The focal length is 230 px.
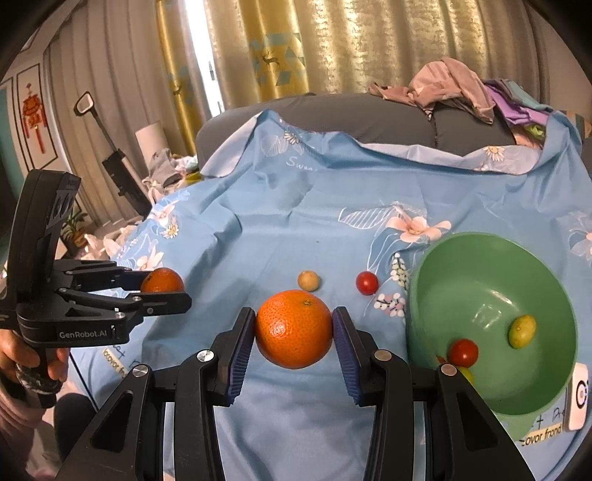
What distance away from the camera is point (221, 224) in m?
0.388

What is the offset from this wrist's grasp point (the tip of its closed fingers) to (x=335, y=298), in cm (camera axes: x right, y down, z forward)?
(4.7, 1.7, 14.0)

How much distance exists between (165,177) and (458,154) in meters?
0.927

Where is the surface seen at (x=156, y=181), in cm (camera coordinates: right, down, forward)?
(-49.9, -26.2, 68.6)

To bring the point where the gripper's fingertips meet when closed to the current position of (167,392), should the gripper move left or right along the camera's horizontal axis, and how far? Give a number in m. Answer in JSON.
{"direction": "left", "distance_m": 0.046}

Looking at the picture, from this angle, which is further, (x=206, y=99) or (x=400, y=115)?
(x=206, y=99)

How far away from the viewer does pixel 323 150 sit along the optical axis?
54.1 centimetres

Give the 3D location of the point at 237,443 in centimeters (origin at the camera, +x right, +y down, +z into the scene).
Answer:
(-4.7, 15.7, 13.5)

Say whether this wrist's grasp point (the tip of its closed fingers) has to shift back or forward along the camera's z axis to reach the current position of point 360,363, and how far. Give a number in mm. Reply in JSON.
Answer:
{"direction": "back", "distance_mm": 57}

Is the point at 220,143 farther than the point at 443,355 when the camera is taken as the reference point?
Yes

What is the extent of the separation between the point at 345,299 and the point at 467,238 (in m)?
0.163

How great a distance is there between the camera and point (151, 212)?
0.512 meters

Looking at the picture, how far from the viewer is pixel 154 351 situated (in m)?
0.204

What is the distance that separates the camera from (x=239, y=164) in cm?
65.1

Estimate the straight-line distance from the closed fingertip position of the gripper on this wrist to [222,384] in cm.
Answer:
6.8

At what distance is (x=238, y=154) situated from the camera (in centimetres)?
64.6

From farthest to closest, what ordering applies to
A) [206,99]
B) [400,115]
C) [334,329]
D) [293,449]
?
[206,99] → [400,115] → [293,449] → [334,329]

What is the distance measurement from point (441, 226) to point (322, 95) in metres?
0.563

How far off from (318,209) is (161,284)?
0.277 metres

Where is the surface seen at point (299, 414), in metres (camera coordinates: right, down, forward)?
(0.004, 0.135, 0.158)

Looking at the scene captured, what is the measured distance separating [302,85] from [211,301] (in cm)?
103.5

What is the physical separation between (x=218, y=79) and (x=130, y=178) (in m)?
0.803

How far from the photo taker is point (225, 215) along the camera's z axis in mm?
405

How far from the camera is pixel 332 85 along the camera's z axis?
798mm

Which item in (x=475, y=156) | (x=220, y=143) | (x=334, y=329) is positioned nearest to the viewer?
(x=334, y=329)

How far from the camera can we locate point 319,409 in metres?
0.157

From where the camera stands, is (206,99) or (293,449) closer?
(293,449)
